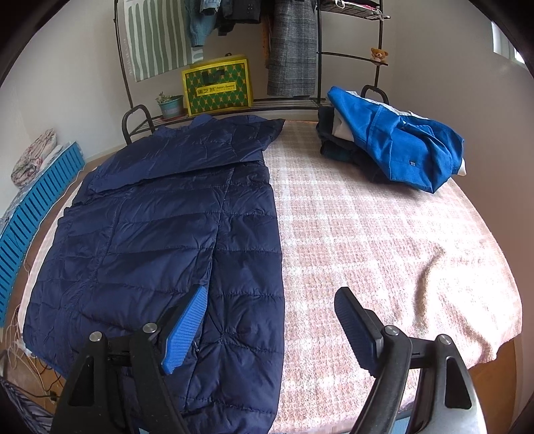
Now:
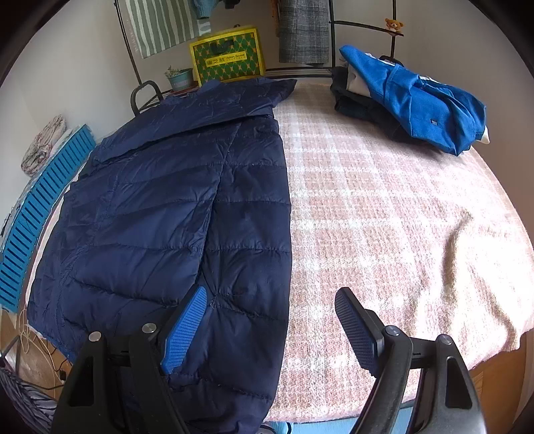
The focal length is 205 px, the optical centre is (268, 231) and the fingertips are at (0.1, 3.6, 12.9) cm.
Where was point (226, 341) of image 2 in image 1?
[235, 371]
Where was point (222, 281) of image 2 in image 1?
[227, 322]
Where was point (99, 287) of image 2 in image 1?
[110, 324]
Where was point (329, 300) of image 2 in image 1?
[316, 334]
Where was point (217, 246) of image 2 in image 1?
[221, 292]
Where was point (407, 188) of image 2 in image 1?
[384, 231]
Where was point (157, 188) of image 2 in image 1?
[158, 231]
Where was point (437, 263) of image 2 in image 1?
[410, 296]
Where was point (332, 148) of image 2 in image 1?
[317, 195]
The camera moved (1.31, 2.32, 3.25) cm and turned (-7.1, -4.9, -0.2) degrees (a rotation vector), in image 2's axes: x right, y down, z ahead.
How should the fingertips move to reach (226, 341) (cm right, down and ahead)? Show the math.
Same point in image 1: (235, 371)
Lens distortion: too large to triangulate
Depth by eye ≈ 12.5 cm
Right of the camera ≈ -2.9 cm
Down from the camera ≈ 7.7 cm
From the fingertips = (right, down, depth) − fingertips = (-2.9, 7.7, 12.5) − (0.1, 3.6, 12.9) = (-3.0, 4.1, -0.4) cm
Between the fingers? no
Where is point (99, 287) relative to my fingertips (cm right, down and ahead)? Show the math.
Same point in image 1: (110, 324)
Lens distortion: large, but it mostly cancels out here
With the camera's turn undone = (110, 324) rotated by (7.1, 4.9, 0.2) degrees = (142, 290)
Shift in x = 142 − 99 = 43 px
Pixels from centre = 142 − 268 = -126 px
Depth = (focal length × move right − pixels from centre × move ahead) / shift = (205 × 1.31 − (-126) × 3.25) / 43 = (268.55 − (-409.5)) / 43 = 678.05 / 43 = 15.8 cm
Right of the camera ≈ -18.2 cm
Down from the camera ≈ 6.1 cm
From the fingertips = (right, down, depth) − fingertips = (-18.2, 6.1, 15.8) − (0.1, 3.6, 12.9) = (-18.3, 2.5, 2.9) cm
Between the fingers? no
